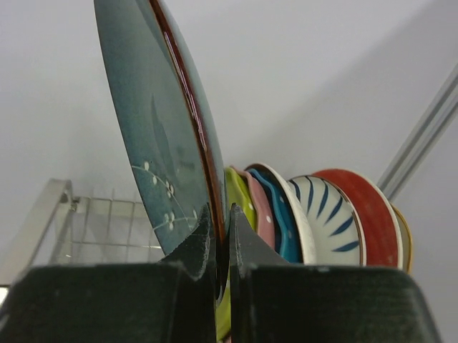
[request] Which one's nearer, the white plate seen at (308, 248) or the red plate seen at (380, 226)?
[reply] the white plate
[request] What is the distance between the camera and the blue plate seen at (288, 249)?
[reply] Estimated at 0.246 metres.
